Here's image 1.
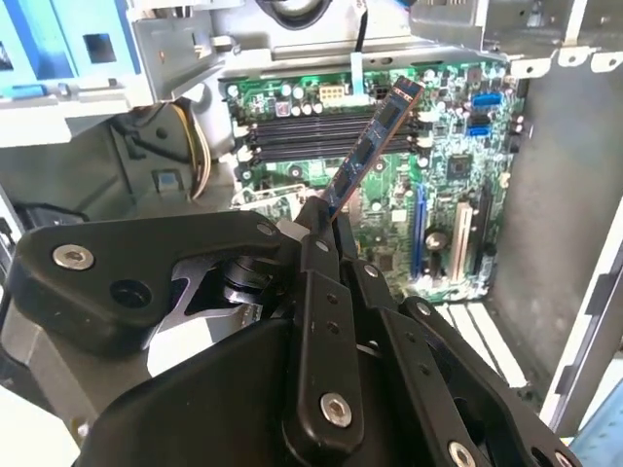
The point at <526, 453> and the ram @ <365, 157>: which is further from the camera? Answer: the ram @ <365, 157>
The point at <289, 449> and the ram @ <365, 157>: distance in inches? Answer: 4.3 inches
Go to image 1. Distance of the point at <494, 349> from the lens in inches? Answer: 14.4 inches
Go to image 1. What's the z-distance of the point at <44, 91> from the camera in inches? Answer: 6.7 inches
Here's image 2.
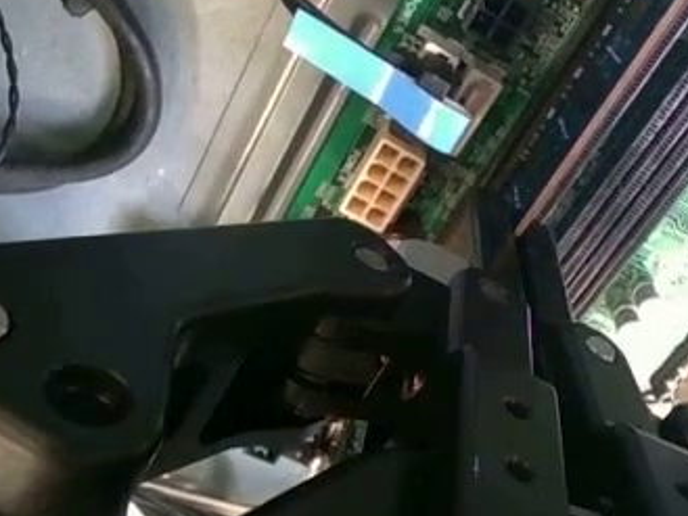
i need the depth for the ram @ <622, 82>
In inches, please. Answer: 5.4 inches
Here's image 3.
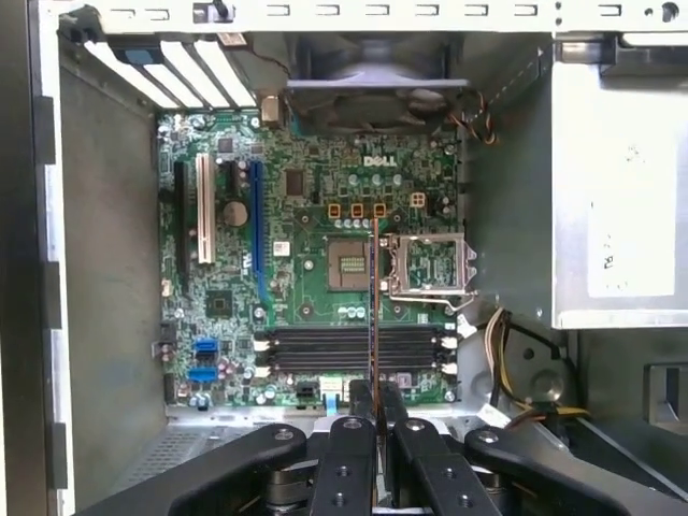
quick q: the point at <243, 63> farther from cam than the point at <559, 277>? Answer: yes
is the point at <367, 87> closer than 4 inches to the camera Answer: no
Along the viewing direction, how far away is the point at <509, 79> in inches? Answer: 9.7 inches
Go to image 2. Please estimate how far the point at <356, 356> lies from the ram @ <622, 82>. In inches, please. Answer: 2.7 inches
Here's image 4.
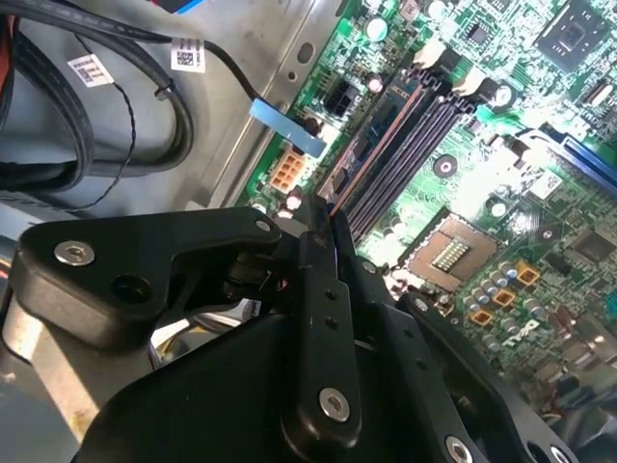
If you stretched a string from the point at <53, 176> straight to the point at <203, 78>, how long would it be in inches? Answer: 3.3 inches
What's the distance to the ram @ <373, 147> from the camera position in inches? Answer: 6.9 inches
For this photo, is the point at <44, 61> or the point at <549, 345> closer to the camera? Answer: the point at <44, 61>
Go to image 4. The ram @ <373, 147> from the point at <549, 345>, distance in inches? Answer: 7.6 inches
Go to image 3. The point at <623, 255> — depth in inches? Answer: 8.2 inches
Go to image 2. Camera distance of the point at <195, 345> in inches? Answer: 3.6 inches
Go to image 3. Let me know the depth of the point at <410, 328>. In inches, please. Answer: 13.7 inches
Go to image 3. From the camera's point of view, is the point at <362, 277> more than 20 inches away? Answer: no
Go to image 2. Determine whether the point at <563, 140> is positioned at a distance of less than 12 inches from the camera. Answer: yes
